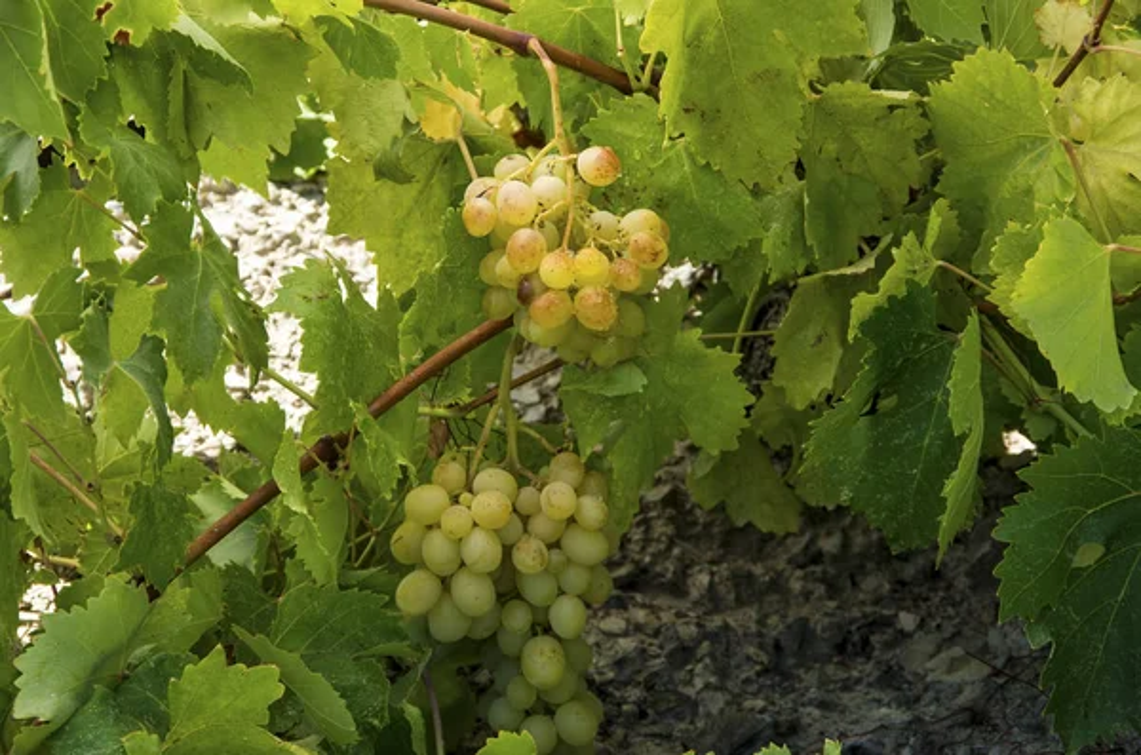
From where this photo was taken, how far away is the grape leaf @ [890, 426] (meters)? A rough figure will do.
~1.13 m
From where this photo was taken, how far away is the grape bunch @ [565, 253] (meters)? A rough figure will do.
~1.09 m
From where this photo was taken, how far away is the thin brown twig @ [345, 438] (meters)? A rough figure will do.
~1.15 m
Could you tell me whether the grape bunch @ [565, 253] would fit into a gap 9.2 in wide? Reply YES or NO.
YES
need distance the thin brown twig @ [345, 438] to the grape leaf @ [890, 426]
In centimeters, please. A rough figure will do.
~25 cm
